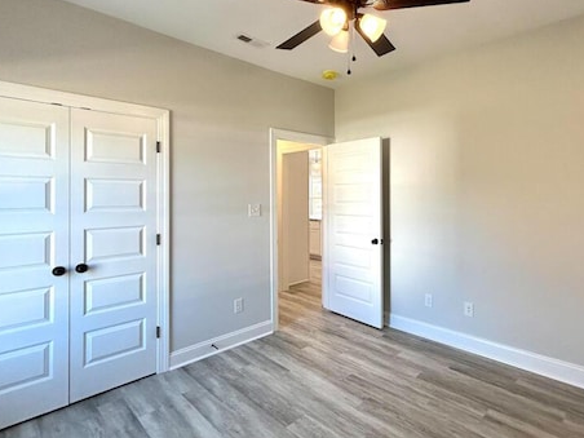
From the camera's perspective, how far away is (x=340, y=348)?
10.6 feet

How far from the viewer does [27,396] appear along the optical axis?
2500 mm

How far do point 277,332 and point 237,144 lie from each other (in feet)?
6.68

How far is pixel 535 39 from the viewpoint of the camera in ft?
7.80

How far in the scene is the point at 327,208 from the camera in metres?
4.15

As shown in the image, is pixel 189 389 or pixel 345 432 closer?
pixel 345 432

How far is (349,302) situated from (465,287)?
139 cm

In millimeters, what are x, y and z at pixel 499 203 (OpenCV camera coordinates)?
(1850, -142, 2709)

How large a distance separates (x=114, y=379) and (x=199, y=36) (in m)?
2.84

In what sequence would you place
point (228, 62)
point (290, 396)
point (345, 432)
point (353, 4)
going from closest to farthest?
1. point (353, 4)
2. point (345, 432)
3. point (290, 396)
4. point (228, 62)

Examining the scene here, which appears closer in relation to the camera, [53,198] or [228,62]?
[53,198]

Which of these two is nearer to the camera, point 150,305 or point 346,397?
point 346,397

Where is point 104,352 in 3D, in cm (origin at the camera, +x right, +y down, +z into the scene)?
(-138, 98, 276)

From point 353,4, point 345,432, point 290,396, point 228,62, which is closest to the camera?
point 353,4

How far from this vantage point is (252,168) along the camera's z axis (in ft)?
11.3

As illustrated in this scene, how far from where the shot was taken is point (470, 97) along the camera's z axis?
2.82m

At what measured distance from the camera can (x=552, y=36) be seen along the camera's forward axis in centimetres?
229

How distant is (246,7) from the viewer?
2.33 metres

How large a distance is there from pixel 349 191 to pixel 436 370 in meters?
2.01

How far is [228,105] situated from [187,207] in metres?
1.06

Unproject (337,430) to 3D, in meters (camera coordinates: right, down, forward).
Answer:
(0.31, 1.32, 2.15)

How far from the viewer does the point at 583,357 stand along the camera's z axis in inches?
91.8

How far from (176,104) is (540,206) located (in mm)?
3204
